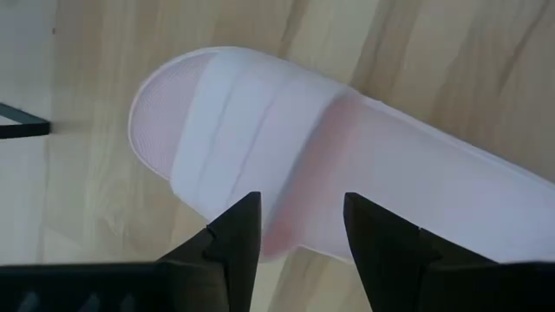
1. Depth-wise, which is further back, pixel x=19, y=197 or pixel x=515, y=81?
Pixel x=19, y=197, I'd say.
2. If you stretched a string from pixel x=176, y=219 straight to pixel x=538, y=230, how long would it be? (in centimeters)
~23.2 centimetres
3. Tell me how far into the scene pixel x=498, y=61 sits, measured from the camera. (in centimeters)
Pixel x=498, y=61 sits about 13.8 centimetres away.
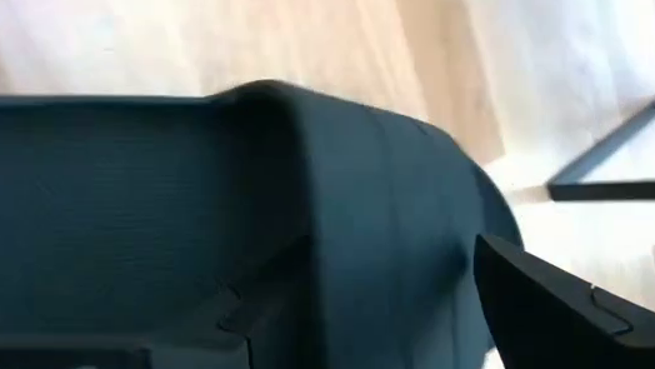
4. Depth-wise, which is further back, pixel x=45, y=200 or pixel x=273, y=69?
Pixel x=273, y=69, I'd say.
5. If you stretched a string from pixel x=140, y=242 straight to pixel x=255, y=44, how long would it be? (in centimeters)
~7.6 centimetres
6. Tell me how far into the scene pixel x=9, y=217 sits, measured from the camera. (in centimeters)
Pixel x=9, y=217 sits about 8.8 centimetres away.
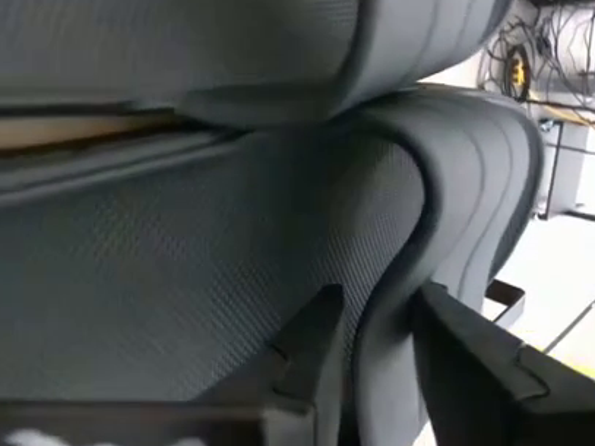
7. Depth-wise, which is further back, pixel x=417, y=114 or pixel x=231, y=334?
Pixel x=231, y=334, I'd say.
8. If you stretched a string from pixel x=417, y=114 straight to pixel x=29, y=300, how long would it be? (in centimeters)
~9.4 centimetres
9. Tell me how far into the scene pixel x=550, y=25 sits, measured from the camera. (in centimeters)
Pixel x=550, y=25 sits about 221.1 centimetres away.
